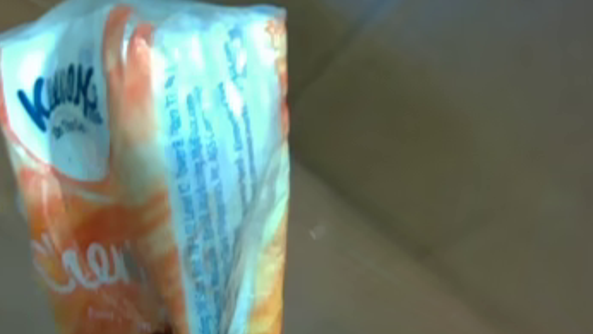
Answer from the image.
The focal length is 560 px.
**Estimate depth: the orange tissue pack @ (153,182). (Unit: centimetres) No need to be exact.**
~8cm

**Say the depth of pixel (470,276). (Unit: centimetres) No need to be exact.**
~41cm

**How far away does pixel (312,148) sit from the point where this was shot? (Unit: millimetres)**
~397mm

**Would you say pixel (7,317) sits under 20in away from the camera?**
yes

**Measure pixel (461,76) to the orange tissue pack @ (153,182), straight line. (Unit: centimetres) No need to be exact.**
~25cm

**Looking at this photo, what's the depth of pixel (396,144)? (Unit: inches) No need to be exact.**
~14in

